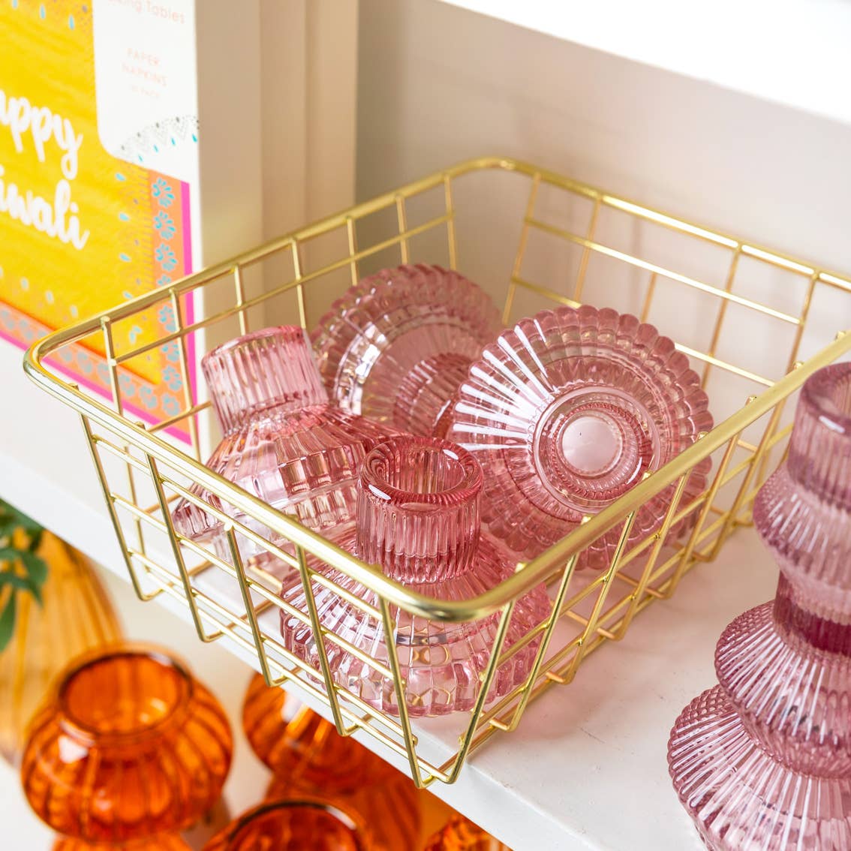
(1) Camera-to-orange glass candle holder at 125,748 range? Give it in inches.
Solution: 24.2
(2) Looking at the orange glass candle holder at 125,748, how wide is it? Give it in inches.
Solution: 3.1
